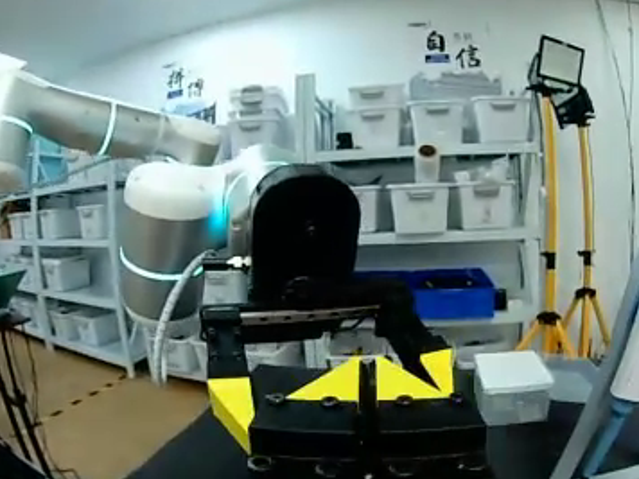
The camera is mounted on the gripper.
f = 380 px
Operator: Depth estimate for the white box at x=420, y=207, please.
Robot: 1.72 metres.
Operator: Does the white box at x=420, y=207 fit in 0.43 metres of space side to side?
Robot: Yes.
